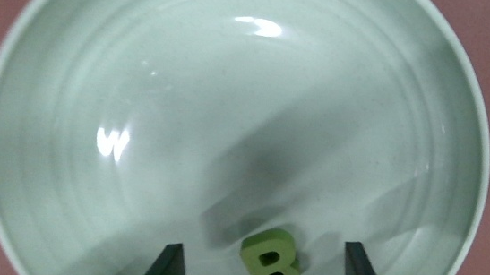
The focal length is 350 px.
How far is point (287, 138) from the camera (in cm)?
15.3
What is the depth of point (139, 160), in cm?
15.5
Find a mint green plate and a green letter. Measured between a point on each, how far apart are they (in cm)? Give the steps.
Mint green plate: pixel (224, 78), depth: about 14.6 cm
Green letter: pixel (268, 252), depth: about 16.1 cm
Gap in the image plane: about 8.1 cm
Depth gap = 16.1 - 14.6 = 1.5 cm
Total distance = sqrt(gap in the image plane^2 + depth gap^2) = sqrt(8.1^2 + 1.5^2) = 8.2 cm
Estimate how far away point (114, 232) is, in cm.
16.3
